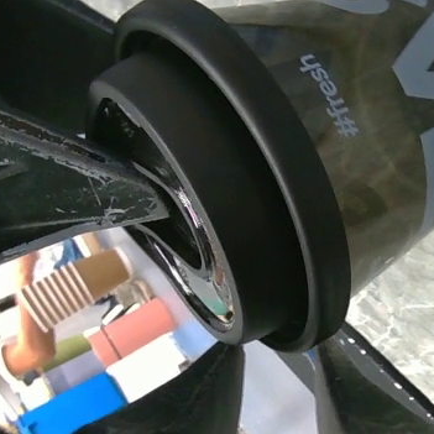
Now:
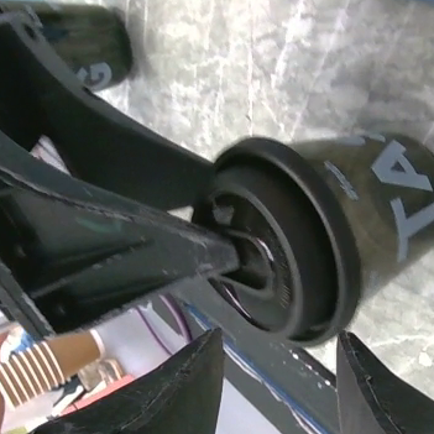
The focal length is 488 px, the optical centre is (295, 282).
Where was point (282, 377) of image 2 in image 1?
hidden
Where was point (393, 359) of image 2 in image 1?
[433, 327]
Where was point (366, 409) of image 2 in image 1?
on the gripper
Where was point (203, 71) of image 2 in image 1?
out of view
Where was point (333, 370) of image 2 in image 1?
[357, 327]
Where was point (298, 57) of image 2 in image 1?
out of view
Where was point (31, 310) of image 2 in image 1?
moved
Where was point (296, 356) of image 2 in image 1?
hidden
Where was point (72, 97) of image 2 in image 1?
out of view
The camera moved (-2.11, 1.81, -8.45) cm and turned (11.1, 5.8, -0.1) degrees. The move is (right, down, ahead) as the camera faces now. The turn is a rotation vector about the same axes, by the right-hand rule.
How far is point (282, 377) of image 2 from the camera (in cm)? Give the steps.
Match in image 1: hidden, so can't triangulate
Depth by eye ≈ 44.1 cm
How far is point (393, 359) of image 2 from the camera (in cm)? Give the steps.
Match in image 1: (433, 327)
Lens distortion: small
Without the rotation = (433, 327) rotated by (-11.1, -5.8, 0.1) degrees = (385, 423)
Shift in y = 423 − 359 = 64 px
Pixels from centre = 423 − 282 = 141 px
Depth = (focal length × move down − pixels from centre × move ahead) ÷ shift = (488 × 1.81 − 141 × (-8.45)) ÷ 64 = (883.28 − (-1191.45)) ÷ 64 = 2074.73 ÷ 64 = 32.4 cm
